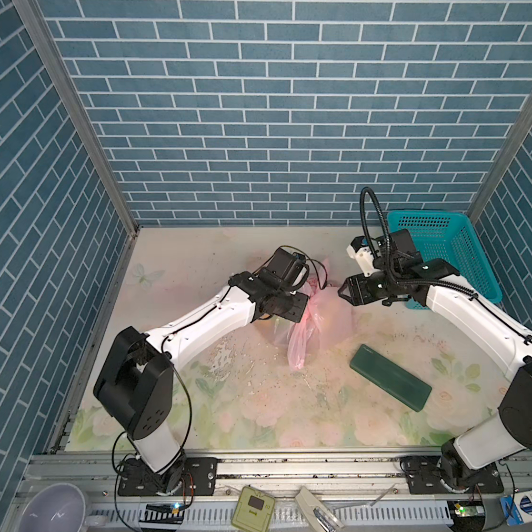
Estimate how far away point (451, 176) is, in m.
1.129
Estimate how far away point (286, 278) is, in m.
0.684
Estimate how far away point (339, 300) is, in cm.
104.5
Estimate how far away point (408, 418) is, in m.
0.836
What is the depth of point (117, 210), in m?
1.189
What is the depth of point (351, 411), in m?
0.846
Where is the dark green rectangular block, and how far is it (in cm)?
(403, 385), 87.3 cm
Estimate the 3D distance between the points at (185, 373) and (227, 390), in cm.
12.0
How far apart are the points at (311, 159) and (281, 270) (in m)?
0.526
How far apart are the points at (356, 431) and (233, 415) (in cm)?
29.1
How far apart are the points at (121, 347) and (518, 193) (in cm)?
108.1
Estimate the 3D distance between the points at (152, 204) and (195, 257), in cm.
24.8
